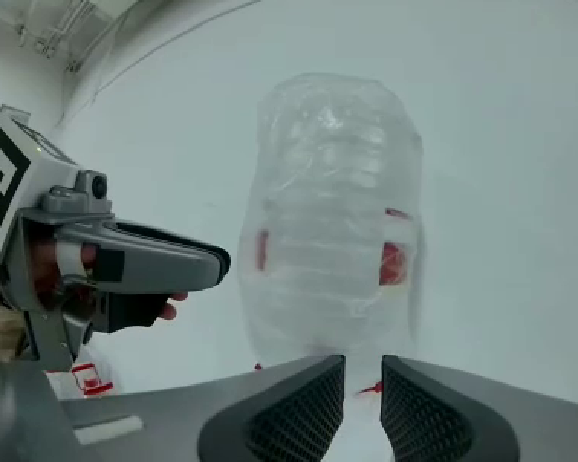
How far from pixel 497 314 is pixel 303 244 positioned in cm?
43.7

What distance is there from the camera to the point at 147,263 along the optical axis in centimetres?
13.1

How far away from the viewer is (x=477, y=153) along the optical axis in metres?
0.386

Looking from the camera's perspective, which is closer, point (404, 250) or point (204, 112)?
point (404, 250)

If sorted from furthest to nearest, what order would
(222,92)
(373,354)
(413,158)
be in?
(222,92) > (413,158) > (373,354)

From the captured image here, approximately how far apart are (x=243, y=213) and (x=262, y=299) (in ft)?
1.272

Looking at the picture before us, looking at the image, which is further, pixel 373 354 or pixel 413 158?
pixel 413 158

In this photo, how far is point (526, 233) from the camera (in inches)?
12.46

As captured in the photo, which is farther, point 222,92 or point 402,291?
point 222,92

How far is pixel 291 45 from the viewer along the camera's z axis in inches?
26.93

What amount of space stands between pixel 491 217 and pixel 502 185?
0.080 meters

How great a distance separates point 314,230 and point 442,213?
328 mm

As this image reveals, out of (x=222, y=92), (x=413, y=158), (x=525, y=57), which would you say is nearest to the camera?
(x=413, y=158)

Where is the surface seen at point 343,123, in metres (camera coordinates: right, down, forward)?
(0.061, -0.135, 0.269)

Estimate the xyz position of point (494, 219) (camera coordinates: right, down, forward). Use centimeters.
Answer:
(42.1, -3.1, 35.6)

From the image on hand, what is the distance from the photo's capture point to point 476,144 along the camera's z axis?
0.389m

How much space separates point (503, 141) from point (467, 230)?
236 mm

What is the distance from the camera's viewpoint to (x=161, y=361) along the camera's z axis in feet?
2.663

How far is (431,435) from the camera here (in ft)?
0.177

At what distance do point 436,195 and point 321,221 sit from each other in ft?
1.064

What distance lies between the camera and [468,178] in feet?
1.289

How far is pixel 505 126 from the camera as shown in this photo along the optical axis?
0.356 meters

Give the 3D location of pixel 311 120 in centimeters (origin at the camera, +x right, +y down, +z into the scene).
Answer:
(2.3, -14.0, 28.2)
